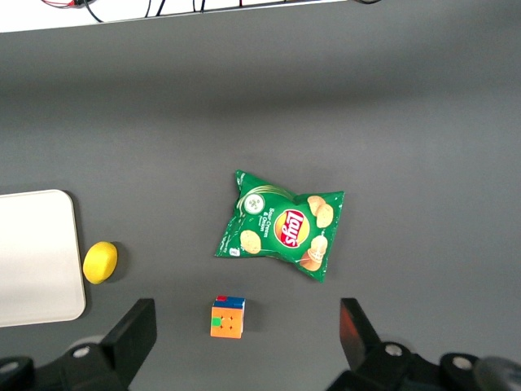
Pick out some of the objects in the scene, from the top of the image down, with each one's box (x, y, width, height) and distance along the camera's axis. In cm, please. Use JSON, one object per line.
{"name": "green chip bag", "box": [216, 170, 128, 112], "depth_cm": 54.8}
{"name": "yellow lemon", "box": [83, 242, 34, 42], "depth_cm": 58.5}
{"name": "rubik's cube", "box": [210, 296, 35, 43], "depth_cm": 56.3}

